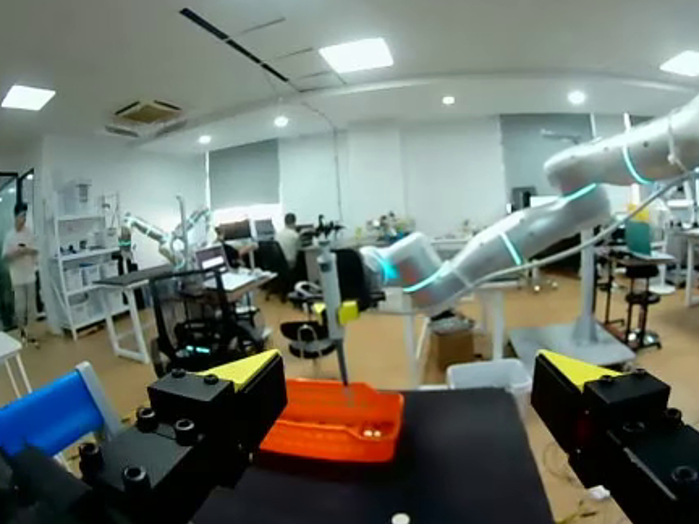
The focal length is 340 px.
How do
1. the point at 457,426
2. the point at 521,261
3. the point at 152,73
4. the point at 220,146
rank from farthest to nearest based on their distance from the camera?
the point at 220,146 > the point at 152,73 > the point at 521,261 > the point at 457,426

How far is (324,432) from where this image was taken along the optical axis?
0.510 metres

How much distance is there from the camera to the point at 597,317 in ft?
8.410

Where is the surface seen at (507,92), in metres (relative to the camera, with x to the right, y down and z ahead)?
(1.950, -2.142, 3.634)

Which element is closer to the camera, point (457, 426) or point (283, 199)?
point (457, 426)

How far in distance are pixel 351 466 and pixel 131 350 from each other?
3393 millimetres

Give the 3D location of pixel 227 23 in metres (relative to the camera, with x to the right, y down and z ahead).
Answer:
(-0.981, -1.687, 1.959)

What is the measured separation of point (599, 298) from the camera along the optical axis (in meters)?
3.009

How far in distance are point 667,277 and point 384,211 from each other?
4160mm

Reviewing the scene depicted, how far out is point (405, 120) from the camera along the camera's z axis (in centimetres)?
500.5

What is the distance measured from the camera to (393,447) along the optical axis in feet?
1.665

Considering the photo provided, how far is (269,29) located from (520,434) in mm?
2841

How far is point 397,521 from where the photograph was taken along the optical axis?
35.6cm

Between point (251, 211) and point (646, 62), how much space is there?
6.209m

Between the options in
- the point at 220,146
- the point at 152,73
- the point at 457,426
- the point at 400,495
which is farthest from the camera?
the point at 220,146

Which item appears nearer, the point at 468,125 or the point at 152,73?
the point at 152,73

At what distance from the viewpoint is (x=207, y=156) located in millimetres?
5971

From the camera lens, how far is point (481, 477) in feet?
1.423

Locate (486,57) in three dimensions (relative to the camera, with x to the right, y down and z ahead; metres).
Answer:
(1.338, -2.092, 2.850)

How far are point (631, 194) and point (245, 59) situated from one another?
585.4 cm

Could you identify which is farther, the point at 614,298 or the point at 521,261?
the point at 614,298

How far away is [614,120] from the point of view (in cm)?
414.0

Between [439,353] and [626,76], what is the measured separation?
3990 mm
